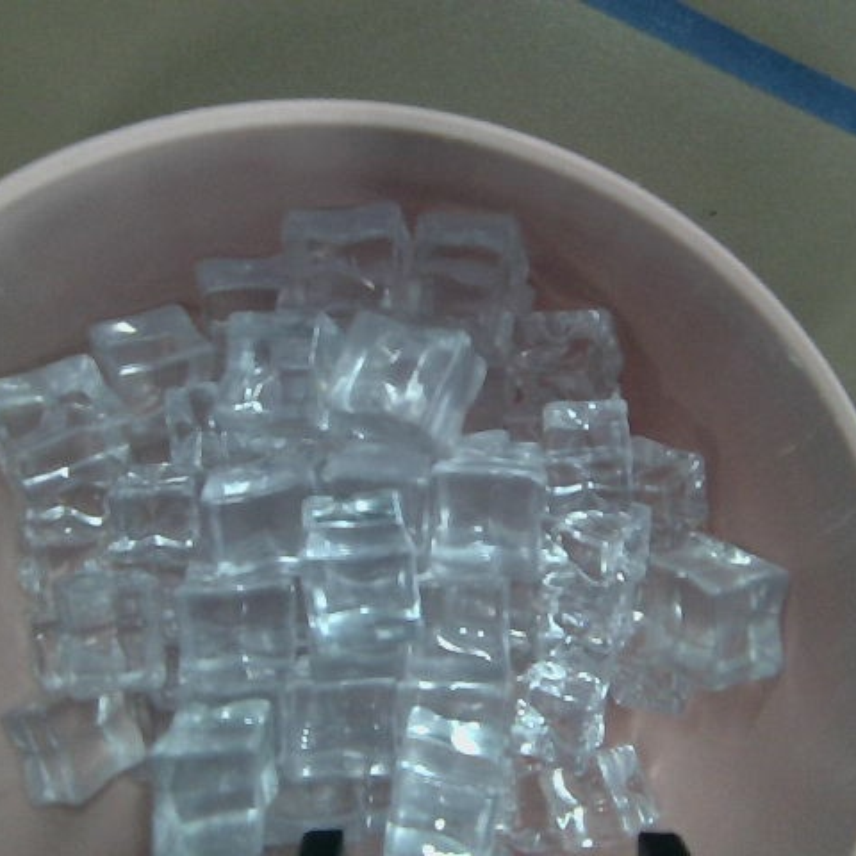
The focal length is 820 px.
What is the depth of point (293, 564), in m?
0.175
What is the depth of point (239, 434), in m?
0.168
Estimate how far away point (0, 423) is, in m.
0.172
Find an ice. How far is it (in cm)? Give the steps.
Location: (74, 748)
Opposite edges: (21, 765), (135, 724)
Size in pixels = sqrt((135 - 21)**2 + (765 - 724)**2) = 121 px
Actual size ~ 2.8 cm
Distance = focal length * actual size / size in pixels = 820 * 2.8 / 121 = 19.0 cm
